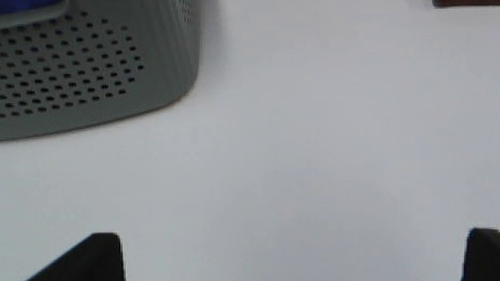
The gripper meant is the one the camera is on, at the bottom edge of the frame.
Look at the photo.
lateral correction for the grey perforated basket at (106, 54):
Left by 13 centimetres.
depth reading for the grey perforated basket at (106, 54):
39 centimetres.
